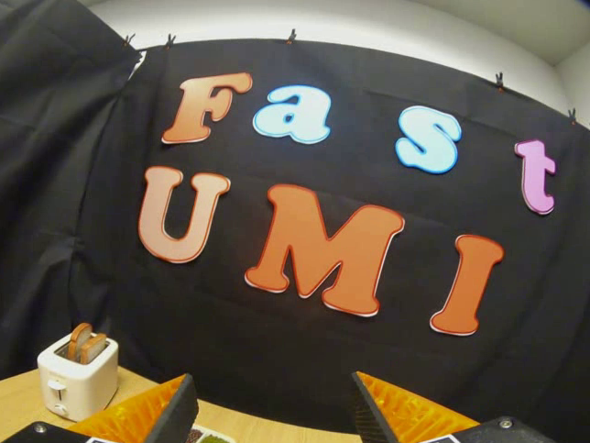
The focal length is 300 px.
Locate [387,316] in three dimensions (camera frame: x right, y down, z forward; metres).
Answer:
(0.242, 0.276, 0.715)

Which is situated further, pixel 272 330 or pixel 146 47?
pixel 146 47

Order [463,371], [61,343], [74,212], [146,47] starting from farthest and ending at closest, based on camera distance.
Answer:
1. [146,47]
2. [74,212]
3. [463,371]
4. [61,343]

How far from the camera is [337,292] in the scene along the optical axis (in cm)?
74.7

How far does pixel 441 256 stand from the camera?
713 millimetres

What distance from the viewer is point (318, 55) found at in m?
0.878

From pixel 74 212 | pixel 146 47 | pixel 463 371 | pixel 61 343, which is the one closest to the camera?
pixel 61 343

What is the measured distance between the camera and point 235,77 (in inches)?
36.39

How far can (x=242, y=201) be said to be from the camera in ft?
2.749

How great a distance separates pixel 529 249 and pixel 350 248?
1.767 feet

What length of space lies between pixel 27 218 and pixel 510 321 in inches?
64.17

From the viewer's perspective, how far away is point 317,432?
23.81 inches

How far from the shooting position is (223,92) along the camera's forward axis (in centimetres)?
92.2

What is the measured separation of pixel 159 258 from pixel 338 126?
0.710 m

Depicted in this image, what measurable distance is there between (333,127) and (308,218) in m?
0.314

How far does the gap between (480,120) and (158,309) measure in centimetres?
122.4

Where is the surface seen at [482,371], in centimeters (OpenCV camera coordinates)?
(55.4, 46.5, 63.4)

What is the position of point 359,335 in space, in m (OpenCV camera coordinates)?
(0.174, 0.335, 0.720)

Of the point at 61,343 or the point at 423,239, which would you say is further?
the point at 423,239

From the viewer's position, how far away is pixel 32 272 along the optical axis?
0.771 metres

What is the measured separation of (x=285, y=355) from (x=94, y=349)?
1.636ft

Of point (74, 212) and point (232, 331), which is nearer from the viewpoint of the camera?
point (232, 331)

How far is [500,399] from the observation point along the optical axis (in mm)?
598
